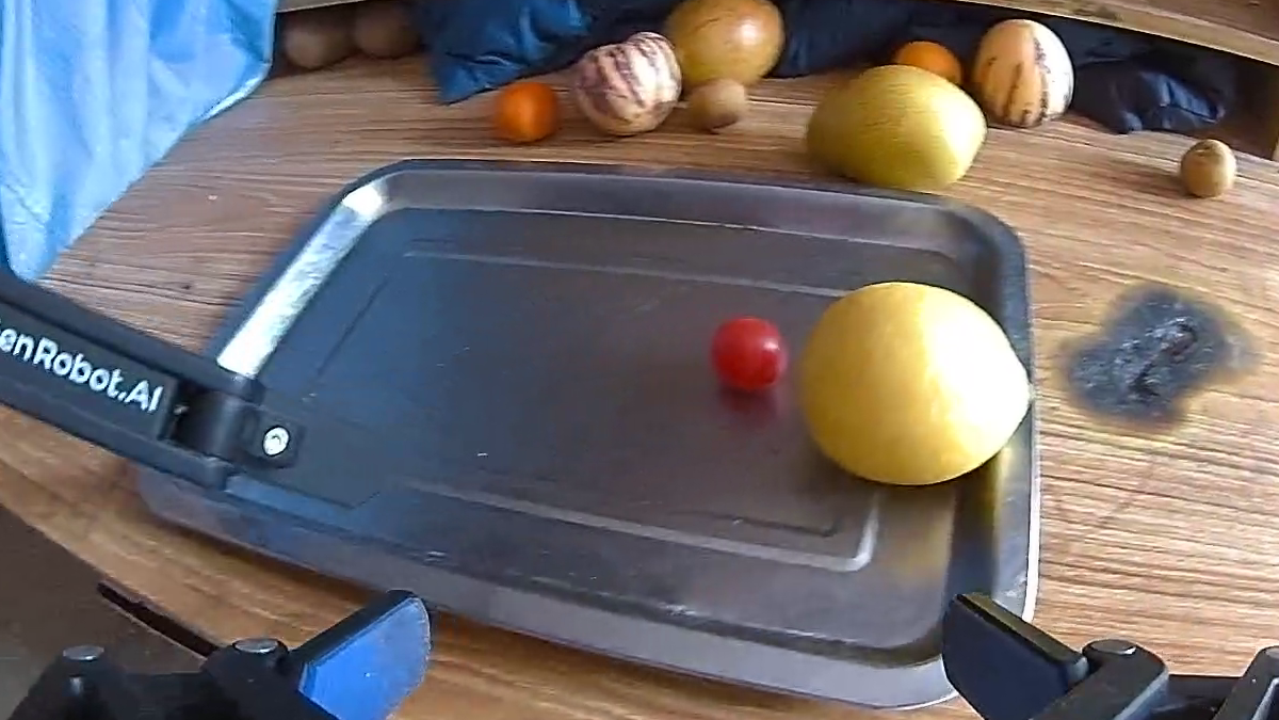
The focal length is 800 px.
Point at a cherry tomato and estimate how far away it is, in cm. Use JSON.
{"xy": [749, 353], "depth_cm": 24.8}
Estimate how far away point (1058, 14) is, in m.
0.320
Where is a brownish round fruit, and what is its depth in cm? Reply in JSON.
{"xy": [1205, 171], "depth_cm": 29.2}
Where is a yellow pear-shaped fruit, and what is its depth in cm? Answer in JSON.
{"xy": [897, 127], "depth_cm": 29.0}
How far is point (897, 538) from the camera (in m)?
0.217
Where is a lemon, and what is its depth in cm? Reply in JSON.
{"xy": [916, 387], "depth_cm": 19.4}
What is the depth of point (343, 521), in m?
0.240
